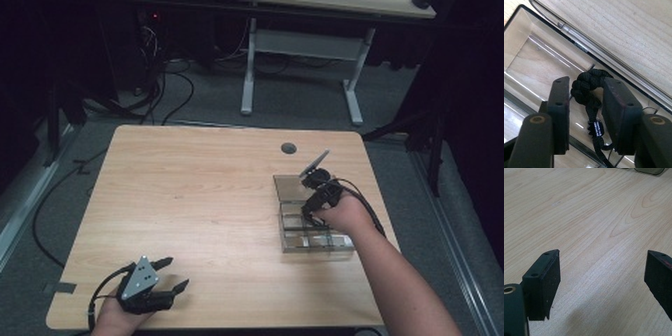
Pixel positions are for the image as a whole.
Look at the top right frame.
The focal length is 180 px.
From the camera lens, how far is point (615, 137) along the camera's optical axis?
0.082 meters

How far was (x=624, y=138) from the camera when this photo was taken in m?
0.078

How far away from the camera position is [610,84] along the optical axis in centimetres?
9.7

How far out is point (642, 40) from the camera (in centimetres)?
16.1

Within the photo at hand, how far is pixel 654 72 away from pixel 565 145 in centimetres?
11.7

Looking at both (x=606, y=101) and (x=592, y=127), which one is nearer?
(x=606, y=101)

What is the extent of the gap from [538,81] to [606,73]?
0.191 feet

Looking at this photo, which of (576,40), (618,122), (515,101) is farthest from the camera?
(515,101)

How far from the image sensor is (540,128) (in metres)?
0.064

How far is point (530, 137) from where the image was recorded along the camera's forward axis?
59 millimetres

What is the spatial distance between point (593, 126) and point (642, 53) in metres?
0.077

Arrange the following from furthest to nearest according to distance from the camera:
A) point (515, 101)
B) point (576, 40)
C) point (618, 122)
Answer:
1. point (515, 101)
2. point (576, 40)
3. point (618, 122)

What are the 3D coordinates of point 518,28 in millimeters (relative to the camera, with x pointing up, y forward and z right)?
(42, 130, -52)

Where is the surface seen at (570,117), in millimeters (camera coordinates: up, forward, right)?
(-30, 158, -16)

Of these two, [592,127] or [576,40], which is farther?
[592,127]

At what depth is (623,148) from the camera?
7.9cm

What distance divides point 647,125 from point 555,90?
44 mm

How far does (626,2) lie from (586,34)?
0.143 ft

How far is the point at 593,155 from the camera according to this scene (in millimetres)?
163

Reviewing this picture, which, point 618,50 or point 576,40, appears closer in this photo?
point 576,40

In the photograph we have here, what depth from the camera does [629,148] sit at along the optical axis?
0.260 ft

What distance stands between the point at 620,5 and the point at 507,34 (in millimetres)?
98

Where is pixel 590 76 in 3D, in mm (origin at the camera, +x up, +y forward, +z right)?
(6, 139, 2)
